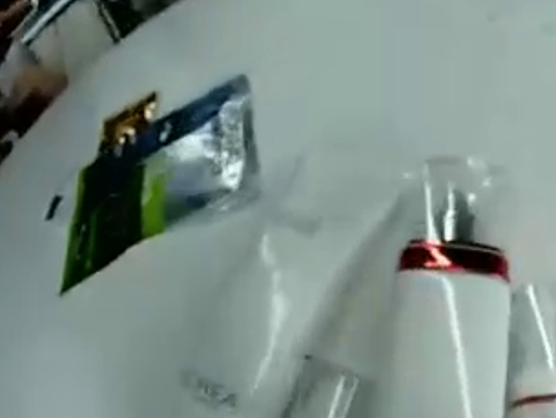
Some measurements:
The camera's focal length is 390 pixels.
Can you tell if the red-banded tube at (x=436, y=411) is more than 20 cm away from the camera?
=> no
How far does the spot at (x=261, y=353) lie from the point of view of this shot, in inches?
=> It's about 5.2 in away.
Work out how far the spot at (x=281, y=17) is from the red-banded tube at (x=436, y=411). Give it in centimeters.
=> Approximately 36.1 cm.
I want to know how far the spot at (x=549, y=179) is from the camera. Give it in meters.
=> Around 0.154 m.
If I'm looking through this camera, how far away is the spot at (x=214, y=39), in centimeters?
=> It's 36.8 cm away.
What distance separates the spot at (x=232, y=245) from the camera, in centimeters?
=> The camera is 19.5 cm from the spot at (x=232, y=245).
